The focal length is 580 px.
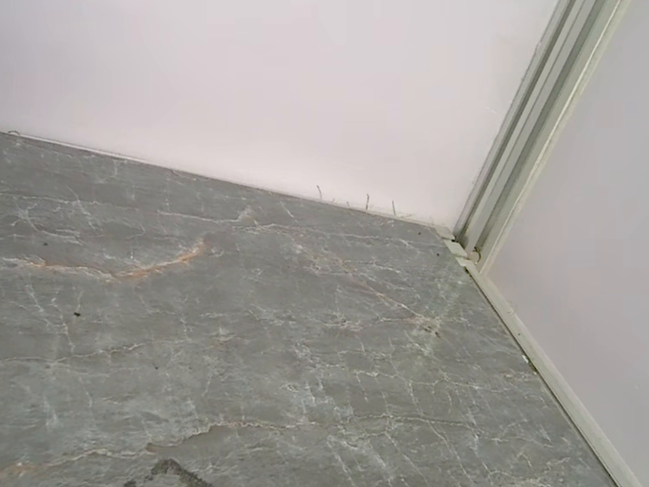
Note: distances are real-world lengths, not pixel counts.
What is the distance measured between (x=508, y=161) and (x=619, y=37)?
0.391 feet

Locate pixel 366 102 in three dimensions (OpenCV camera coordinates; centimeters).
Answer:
(3.6, -11.1, 52.9)

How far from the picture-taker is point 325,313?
0.362 metres

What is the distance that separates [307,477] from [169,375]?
3.16 inches

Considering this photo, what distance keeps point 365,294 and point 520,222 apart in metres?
0.228

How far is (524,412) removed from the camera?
0.340 metres

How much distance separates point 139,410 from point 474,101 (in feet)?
1.358

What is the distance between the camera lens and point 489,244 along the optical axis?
0.581 meters

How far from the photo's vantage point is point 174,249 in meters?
0.367

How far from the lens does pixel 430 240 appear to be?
50.8 centimetres

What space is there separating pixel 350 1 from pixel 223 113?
0.130m

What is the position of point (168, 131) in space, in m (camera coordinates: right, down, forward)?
(-0.131, -0.085, 0.499)

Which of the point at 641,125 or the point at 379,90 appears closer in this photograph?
the point at 641,125

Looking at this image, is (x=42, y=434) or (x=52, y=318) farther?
(x=52, y=318)

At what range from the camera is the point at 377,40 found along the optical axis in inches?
19.97

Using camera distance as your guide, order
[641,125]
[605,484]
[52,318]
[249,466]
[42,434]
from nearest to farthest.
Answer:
1. [42,434]
2. [249,466]
3. [52,318]
4. [605,484]
5. [641,125]

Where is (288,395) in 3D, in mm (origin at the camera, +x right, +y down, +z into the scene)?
(-18, 73, 287)

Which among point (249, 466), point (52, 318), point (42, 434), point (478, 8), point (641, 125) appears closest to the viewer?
point (42, 434)

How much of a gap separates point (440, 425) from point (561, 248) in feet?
0.839

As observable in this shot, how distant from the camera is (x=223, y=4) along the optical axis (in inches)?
18.49

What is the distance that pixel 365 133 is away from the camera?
54.0cm

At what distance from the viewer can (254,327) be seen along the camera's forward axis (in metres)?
0.324

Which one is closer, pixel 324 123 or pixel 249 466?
pixel 249 466
